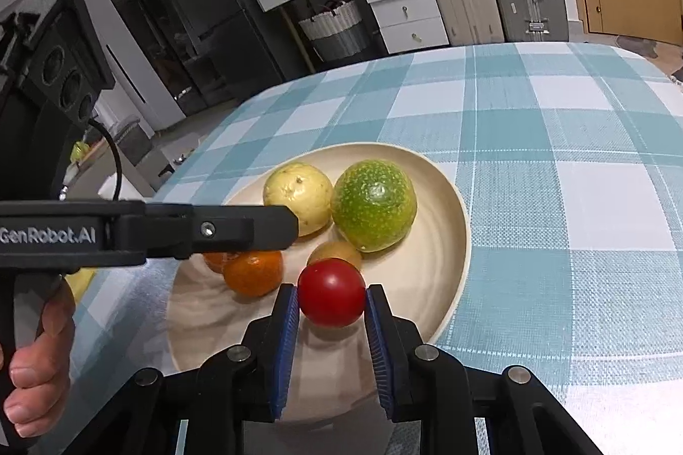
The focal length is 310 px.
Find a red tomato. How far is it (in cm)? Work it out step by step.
Pixel: (331, 292)
Edge pixels: (331, 258), (331, 327)
Apparent span = 327 - 258 = 69 px
Actual span ≈ 2.8 cm
Depth = focal length × actual span / apparent span = 310 × 2.8 / 69 = 12.6 cm
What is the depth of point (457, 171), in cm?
20.4
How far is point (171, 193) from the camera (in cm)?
39.7
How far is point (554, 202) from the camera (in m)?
0.152
